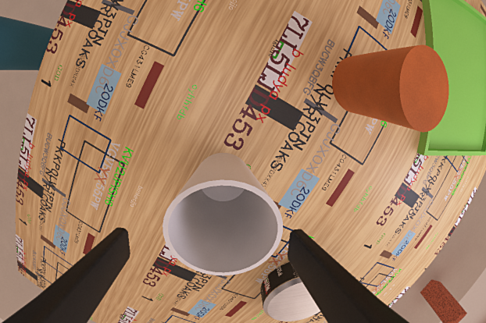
Depth-wise, along the approach, the cup lies in front of the fingers by 0.075 meters.
The forward distance from the fingertips along the gripper's axis to the can at (x=286, y=296) is 0.086 meters.
The camera sees the cylinder at (x=394, y=86) at a depth of 0.096 meters.
Relative to my fingers, the spot at pixel (x=367, y=30) is on my right.
Distance from the claw tips to the tray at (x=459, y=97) is estimated at 0.328 meters.
To line the gripper up with the can at (x=286, y=296), it needs to move 0.078 meters right.
With respect to the fingers, the spot at pixel (x=127, y=207) is located on the left.
